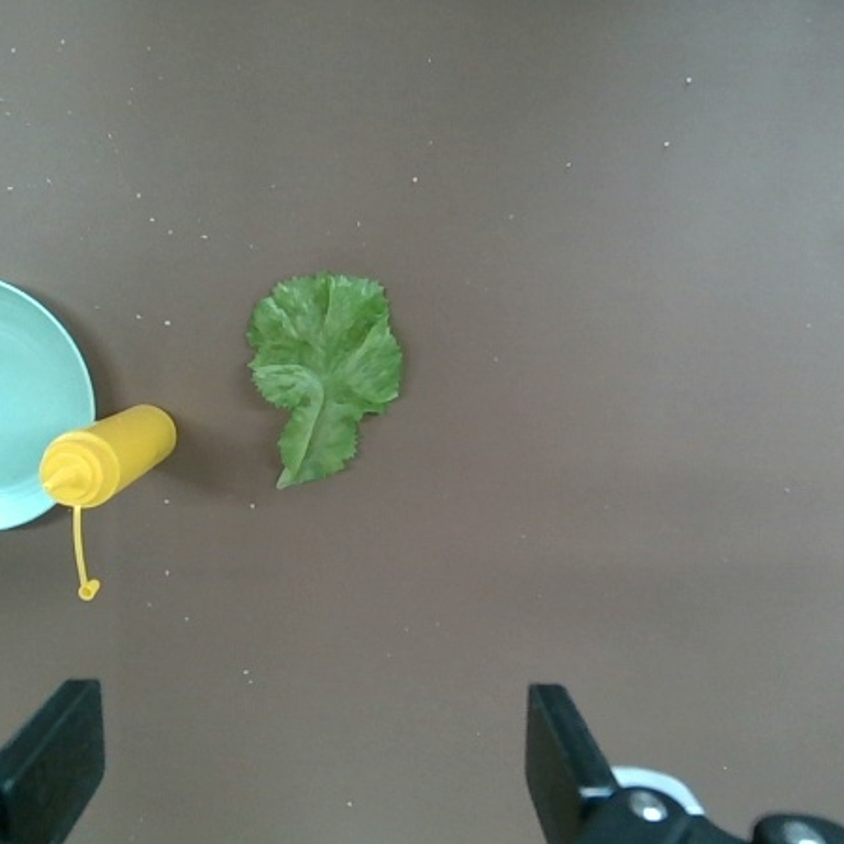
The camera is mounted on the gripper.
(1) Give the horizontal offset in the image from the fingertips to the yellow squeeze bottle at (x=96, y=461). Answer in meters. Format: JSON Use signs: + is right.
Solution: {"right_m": -0.146}
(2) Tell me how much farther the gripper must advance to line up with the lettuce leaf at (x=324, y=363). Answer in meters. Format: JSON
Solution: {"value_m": 0.396}
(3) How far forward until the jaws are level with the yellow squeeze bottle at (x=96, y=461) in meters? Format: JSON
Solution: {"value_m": 0.262}
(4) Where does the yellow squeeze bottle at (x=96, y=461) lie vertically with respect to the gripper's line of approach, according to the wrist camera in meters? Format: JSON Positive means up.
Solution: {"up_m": 0.016}
